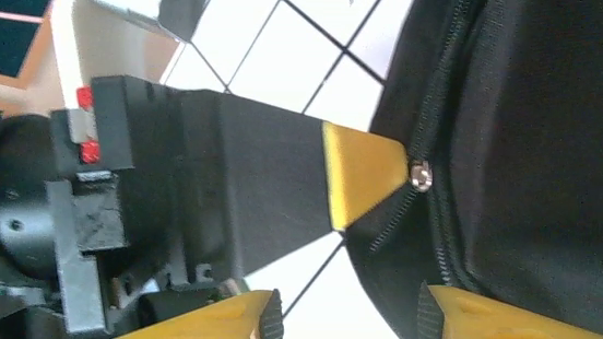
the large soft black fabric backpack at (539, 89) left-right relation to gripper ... Right
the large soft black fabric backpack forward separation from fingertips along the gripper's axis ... 10.3 centimeters
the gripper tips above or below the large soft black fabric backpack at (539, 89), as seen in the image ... Below
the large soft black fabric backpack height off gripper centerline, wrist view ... Up by 1.6 centimeters
